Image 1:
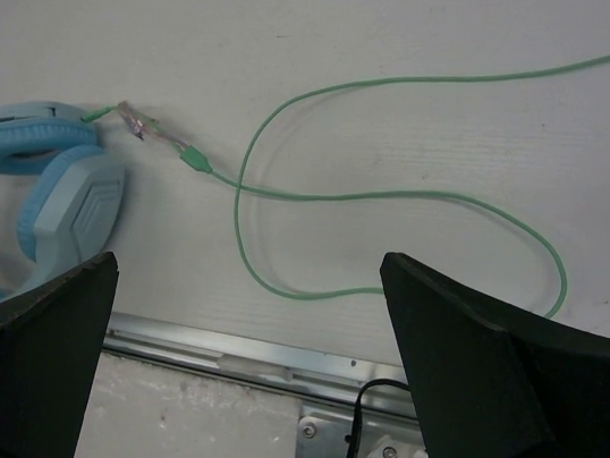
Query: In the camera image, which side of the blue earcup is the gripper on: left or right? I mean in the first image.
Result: right
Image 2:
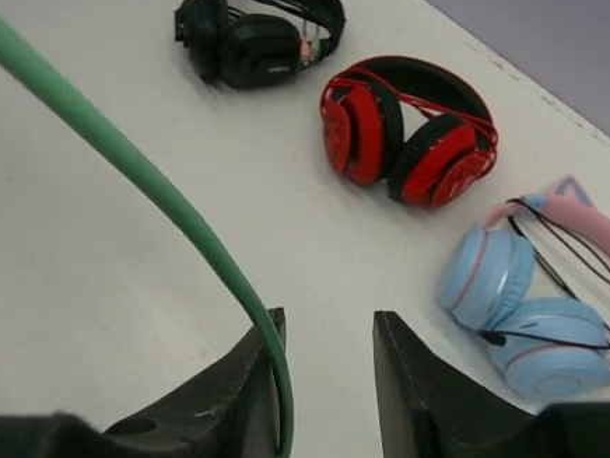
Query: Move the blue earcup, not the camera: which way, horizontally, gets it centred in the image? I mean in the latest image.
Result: left
